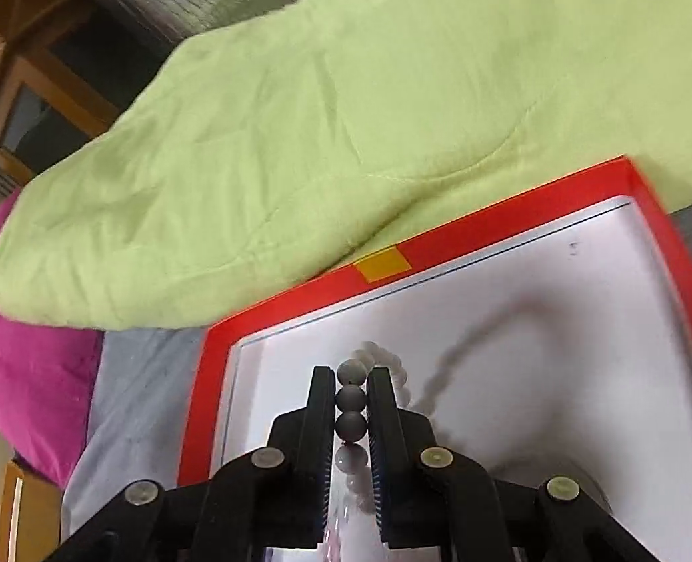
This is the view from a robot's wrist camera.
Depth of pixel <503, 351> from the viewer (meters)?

That's 0.160 m.

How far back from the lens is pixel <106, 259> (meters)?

0.271 m from the camera.

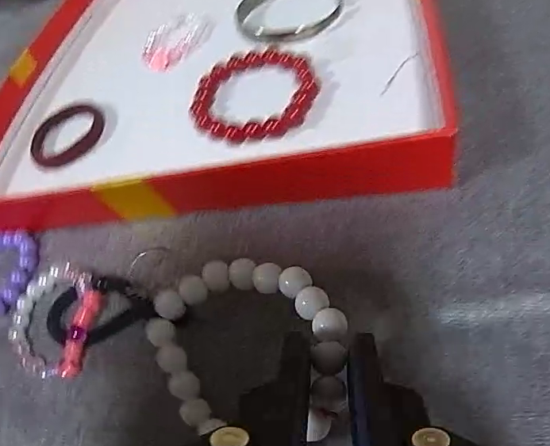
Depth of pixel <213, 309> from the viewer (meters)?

That's 0.172 m.

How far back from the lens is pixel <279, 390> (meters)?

0.100 m from the camera.

